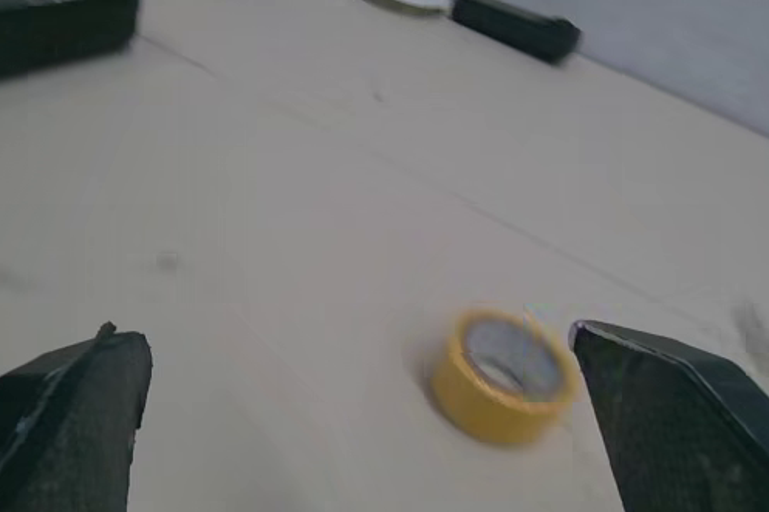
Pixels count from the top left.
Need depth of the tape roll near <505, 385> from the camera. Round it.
About 19 centimetres.

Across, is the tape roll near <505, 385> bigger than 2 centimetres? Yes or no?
yes

